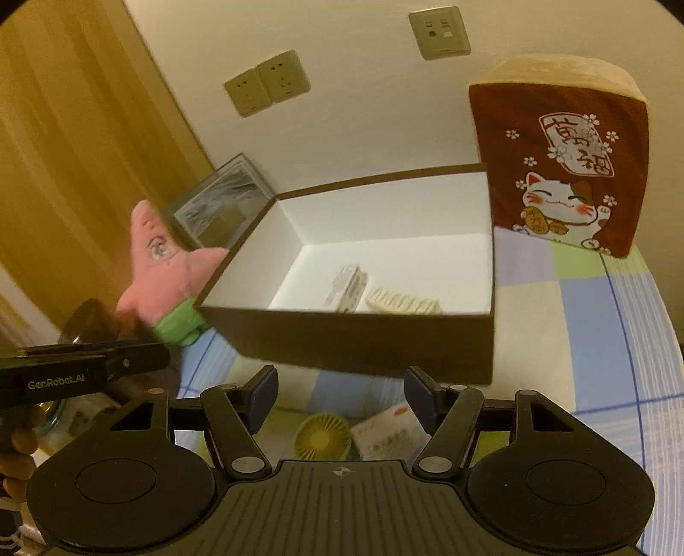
### Is pixel x=66, y=326 at a shallower depth than the flat white packet near x=390, y=432? Write 1 for yes and 0 for no.
0

### is the camera less than 20 centimeters away from the little yellow fan near x=323, y=437
Write 1 for yes and 0 for no.
0

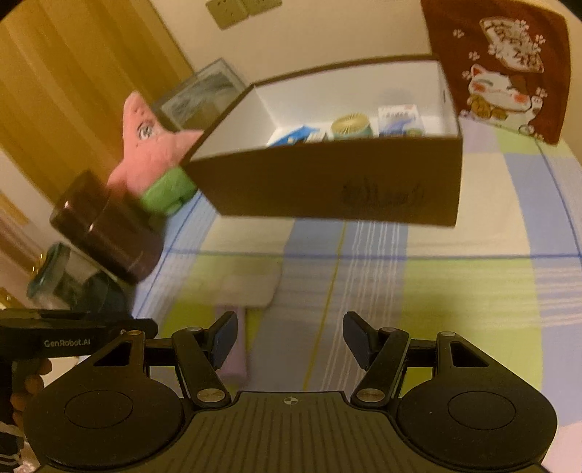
### Is the blue-white carton near x=398, y=120 at a shallower depth than the brown cardboard box near x=327, y=189? Write 1 for yes and 0 for no.
0

### is the camera less than 50 centimeters away from the small fan near x=350, y=126
Write 1 for yes and 0 for no.
1

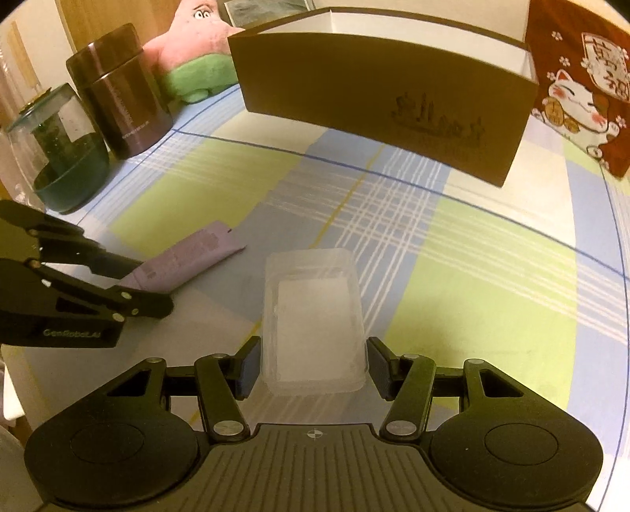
### Is the dark canister near x=118, y=95 at a shallower depth than pixel x=336, y=437? Write 1 for yes and 0 for no.
0

### is the camera less than 10 centimeters away from the tube near x=185, y=262
Write 1 for yes and 0 for no.
0

